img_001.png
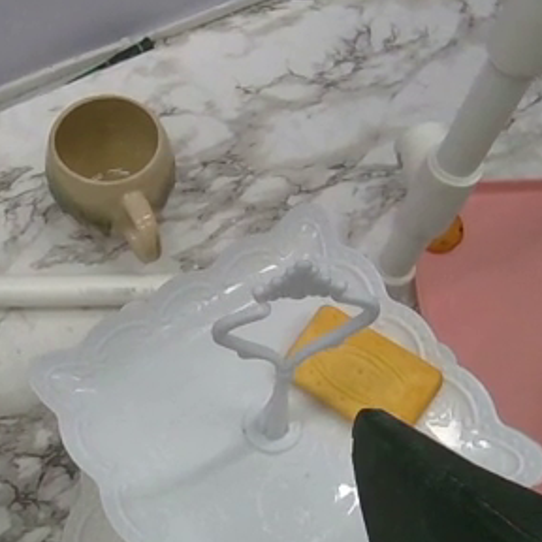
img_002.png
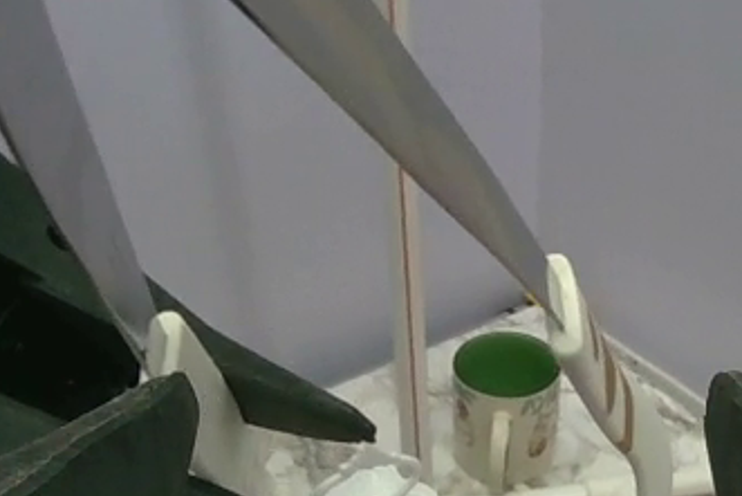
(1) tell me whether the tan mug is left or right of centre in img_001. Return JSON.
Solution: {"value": "left"}
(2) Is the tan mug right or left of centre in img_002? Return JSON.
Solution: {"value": "right"}
